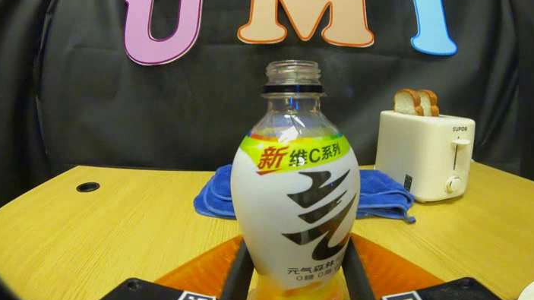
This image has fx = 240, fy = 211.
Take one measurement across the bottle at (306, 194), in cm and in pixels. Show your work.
Actual span ~ 5.3 cm
Edge pixels: (233, 204), (359, 188)
Span in the image = sqrt((359 - 233)**2 + (204 - 188)**2) = 127 px
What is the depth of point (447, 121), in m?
0.338
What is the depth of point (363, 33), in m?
0.577
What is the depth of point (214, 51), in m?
0.521
